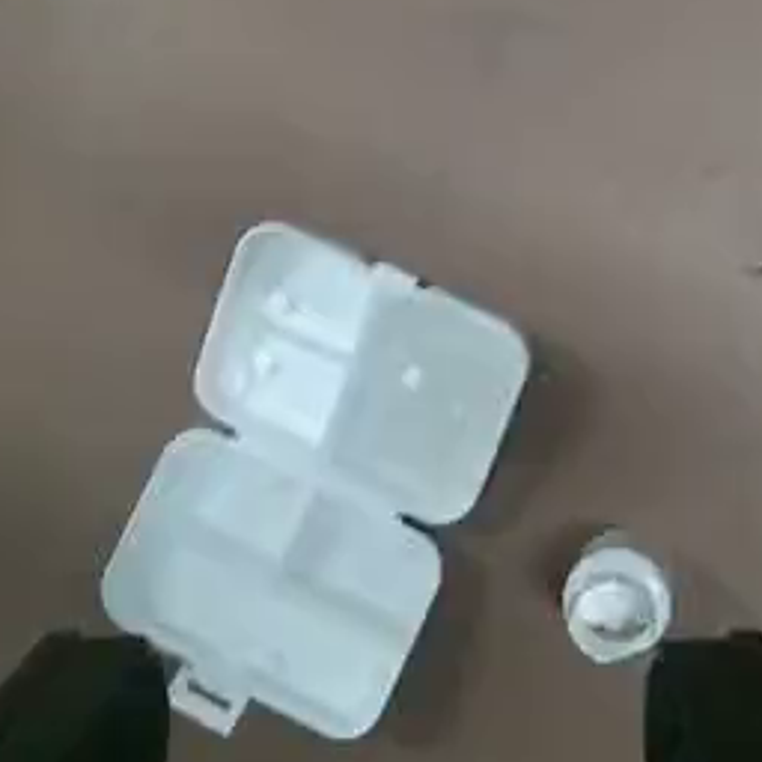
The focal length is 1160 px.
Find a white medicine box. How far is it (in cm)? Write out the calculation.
Location: (272, 561)
Edge pixels: (213, 728), (398, 273)
Size in pixels = sqrt((398 - 213)^2 + (728 - 273)^2) = 491 px
True size: about 16.4 cm
Distance = focal length * true size / size in pixels = 1160 * 16.4 / 491 = 38.7 cm
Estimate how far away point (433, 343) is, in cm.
38.2
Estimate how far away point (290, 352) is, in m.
0.404
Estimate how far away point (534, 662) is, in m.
0.402
